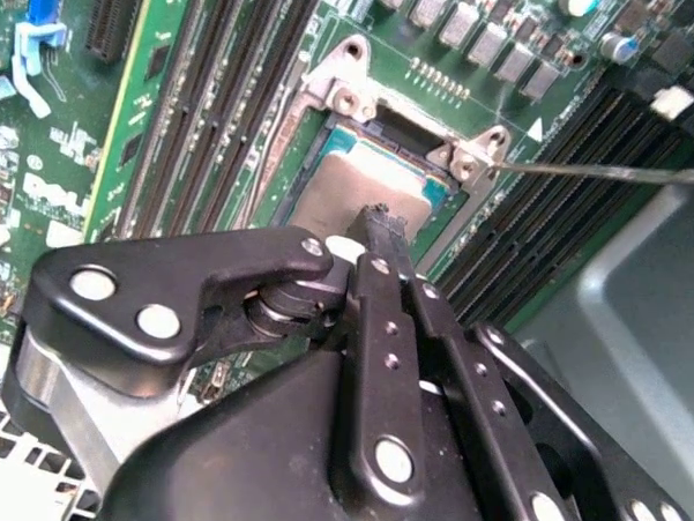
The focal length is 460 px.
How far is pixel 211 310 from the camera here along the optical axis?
94mm

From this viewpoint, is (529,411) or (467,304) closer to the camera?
(529,411)

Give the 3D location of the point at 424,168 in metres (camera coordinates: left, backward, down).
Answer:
(-0.027, -0.158, -0.032)

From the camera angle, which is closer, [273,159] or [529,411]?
[529,411]

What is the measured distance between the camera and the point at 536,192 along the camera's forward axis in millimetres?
162

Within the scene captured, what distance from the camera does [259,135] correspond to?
155 millimetres

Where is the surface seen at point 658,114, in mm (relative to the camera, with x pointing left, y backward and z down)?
(-96, -140, -45)

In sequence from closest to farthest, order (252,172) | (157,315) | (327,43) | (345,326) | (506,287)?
(157,315), (345,326), (327,43), (252,172), (506,287)

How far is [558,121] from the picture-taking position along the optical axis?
15.2 cm

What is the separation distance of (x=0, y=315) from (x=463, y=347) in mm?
208

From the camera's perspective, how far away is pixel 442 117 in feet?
0.498

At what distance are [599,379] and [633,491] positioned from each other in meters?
0.077

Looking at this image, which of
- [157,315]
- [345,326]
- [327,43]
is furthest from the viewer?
[327,43]

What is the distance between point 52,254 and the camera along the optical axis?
0.224 feet

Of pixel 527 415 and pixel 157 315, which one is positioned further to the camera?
pixel 527 415

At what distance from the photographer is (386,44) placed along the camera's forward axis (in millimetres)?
140

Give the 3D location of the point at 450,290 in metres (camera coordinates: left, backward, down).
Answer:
(-0.043, -0.188, 0.012)

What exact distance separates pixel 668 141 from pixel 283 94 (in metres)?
0.128

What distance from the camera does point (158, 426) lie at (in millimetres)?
65

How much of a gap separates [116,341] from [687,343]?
0.157 m

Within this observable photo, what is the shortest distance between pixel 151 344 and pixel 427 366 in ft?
0.207

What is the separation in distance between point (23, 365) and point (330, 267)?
6.6cm

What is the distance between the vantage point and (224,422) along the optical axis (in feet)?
0.199
